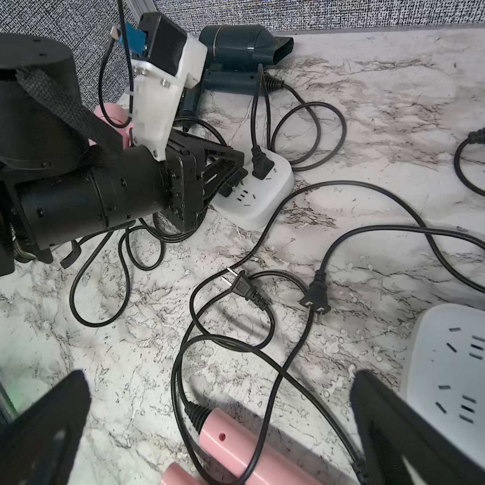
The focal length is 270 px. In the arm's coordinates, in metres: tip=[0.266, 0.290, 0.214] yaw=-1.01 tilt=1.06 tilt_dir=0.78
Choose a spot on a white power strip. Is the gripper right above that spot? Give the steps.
White power strip: at (249, 206)
Going straight down, the gripper lands at: (299, 406)
Offset right in the image ≈ -0.031 m
Offset up in the image ≈ 0.201 m
Image right, in the arm's axes = (cos(yaw), sin(yaw)) = (cos(-1.01), sin(-1.01)) = (0.532, -0.847)
Image up, in the arm's axes = (-sin(yaw), cos(yaw)) = (0.847, 0.532)
Move = offset right × image right + offset up × image up = -0.031 × (0.532, -0.847) + 0.201 × (0.847, 0.532) = (0.154, 0.133) m
New position = tip + move = (0.266, 0.290) + (0.154, 0.133) = (0.420, 0.423) m
Length of the move = √(0.154² + 0.133²) = 0.203 m
Lined up (within 0.02 m)? 0.203 ≥ 0.02, so no
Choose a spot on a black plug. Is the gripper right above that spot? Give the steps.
Black plug: at (243, 288)
Going straight down, the gripper lands at: (299, 406)
Offset right in the image ≈ -0.044 m
Offset up in the image ≈ 0.106 m
Image right, in the arm's axes = (cos(yaw), sin(yaw)) = (cos(-1.01), sin(-1.01)) = (0.532, -0.847)
Image up, in the arm's axes = (-sin(yaw), cos(yaw)) = (0.847, 0.532)
Move = offset right × image right + offset up × image up = -0.044 × (0.532, -0.847) + 0.106 × (0.847, 0.532) = (0.066, 0.094) m
New position = tip + move = (0.266, 0.290) + (0.066, 0.094) = (0.332, 0.384) m
Length of the move = √(0.066² + 0.094²) = 0.115 m
Lined up (within 0.02 m)? 0.115 ≥ 0.02, so no
